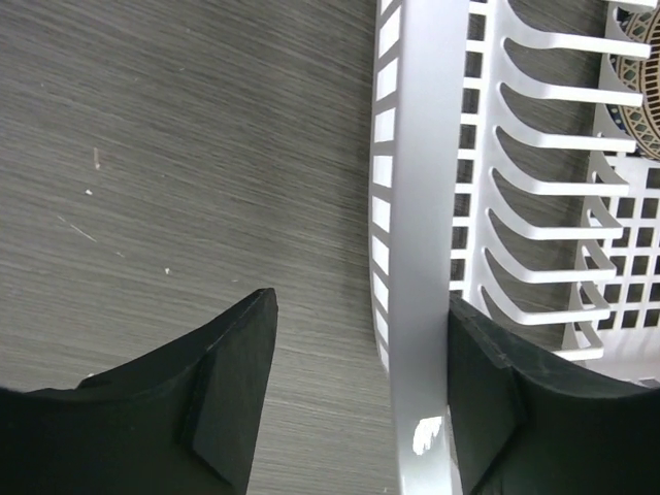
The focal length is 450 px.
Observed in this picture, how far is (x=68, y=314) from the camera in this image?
24.8cm

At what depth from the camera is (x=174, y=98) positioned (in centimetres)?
23.6

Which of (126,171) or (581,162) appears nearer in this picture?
(126,171)

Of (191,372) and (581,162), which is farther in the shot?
(581,162)

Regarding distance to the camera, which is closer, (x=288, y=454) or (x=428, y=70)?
(x=428, y=70)

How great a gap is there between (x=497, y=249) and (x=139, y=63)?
22.5cm

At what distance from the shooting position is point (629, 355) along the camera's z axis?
307 mm

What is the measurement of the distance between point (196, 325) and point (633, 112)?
28.2 centimetres

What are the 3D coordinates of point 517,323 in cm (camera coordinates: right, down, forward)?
(12.5, 5.1, 28.9)

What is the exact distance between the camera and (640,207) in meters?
0.284

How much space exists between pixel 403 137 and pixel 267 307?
0.068m

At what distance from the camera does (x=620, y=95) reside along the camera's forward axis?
9.38 inches

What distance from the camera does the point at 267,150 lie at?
24.9 cm

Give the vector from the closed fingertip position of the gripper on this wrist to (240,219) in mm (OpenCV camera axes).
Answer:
(-57, -35, 105)

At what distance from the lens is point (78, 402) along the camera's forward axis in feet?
0.147

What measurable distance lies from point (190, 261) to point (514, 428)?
218 millimetres

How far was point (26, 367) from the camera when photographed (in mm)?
250

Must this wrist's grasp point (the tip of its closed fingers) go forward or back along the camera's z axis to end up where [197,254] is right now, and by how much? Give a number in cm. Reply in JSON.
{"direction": "forward", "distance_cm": 10.4}

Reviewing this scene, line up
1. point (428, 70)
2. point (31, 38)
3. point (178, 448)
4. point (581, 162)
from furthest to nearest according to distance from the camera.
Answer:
1. point (581, 162)
2. point (31, 38)
3. point (428, 70)
4. point (178, 448)

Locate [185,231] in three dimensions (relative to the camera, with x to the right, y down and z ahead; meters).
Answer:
(-0.079, -0.009, 0.250)

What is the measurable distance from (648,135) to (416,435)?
0.236m

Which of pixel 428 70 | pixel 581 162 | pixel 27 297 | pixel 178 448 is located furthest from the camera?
pixel 581 162

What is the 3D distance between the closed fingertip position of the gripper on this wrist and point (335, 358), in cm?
14.1

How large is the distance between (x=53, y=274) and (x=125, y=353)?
0.185 feet

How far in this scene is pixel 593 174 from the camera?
27.7 cm

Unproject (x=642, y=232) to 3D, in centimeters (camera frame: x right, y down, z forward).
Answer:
(21.4, -1.0, 28.8)

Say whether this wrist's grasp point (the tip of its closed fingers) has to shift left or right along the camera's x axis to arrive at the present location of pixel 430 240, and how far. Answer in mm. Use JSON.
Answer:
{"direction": "right", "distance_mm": 20}
